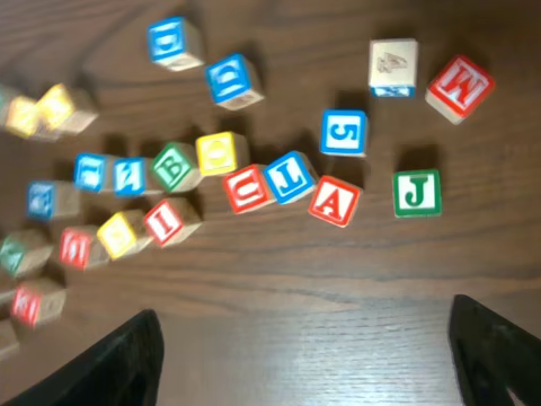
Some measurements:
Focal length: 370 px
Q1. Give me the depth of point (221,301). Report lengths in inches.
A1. Around 13 inches

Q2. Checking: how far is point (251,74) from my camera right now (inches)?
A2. Around 11 inches

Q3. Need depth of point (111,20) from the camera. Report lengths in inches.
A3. Around 14 inches

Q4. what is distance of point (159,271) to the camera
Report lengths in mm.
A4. Around 346 millimetres

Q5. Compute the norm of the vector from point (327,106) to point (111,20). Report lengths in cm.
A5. Around 23 centimetres

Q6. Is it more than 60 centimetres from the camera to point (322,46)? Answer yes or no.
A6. No

